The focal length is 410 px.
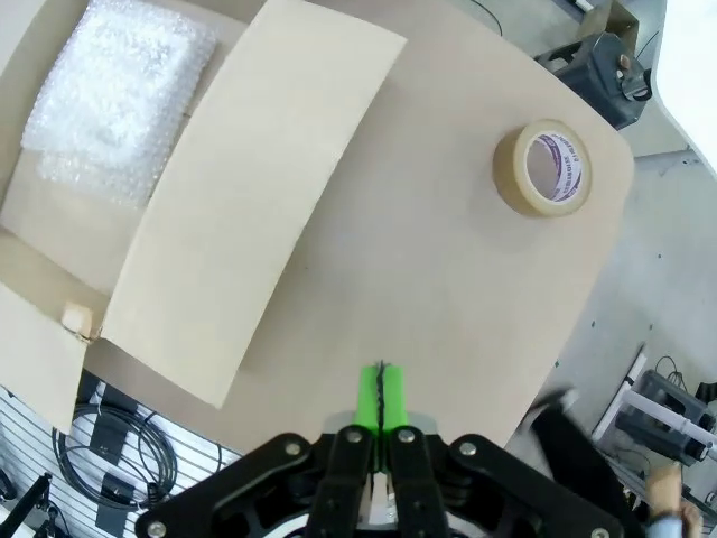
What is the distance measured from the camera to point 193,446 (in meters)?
0.571

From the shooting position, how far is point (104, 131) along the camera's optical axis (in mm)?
331

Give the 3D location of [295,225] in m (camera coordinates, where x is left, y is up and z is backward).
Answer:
(0.047, 0.039, -0.291)

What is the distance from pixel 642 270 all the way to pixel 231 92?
1846 millimetres

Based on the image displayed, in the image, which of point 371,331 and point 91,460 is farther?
point 91,460

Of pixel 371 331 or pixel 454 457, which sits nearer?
pixel 454 457

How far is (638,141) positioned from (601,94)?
70.3 cm

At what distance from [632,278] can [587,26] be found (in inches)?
44.27

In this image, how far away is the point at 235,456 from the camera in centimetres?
57.8

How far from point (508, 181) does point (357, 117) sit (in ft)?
0.657

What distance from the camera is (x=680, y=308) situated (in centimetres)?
156.9

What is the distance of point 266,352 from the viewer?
1.378 feet

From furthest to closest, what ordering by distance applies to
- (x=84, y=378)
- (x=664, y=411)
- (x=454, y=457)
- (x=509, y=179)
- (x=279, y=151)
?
(x=664, y=411) → (x=84, y=378) → (x=509, y=179) → (x=279, y=151) → (x=454, y=457)

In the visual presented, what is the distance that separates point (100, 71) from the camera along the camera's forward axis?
311 millimetres

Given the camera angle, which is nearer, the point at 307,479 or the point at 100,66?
the point at 307,479

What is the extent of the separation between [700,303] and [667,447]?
0.849 meters

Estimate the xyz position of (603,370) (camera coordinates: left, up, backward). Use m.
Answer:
(-1.093, -0.410, -1.525)

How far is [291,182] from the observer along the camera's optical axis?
0.946 feet

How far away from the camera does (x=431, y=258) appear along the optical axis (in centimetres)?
43.2

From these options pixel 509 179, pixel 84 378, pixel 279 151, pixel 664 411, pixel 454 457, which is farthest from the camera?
pixel 664 411

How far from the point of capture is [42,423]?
52.7cm

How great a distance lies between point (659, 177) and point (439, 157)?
1721 mm

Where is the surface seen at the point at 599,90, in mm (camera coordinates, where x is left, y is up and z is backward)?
(-721, 564, -950)
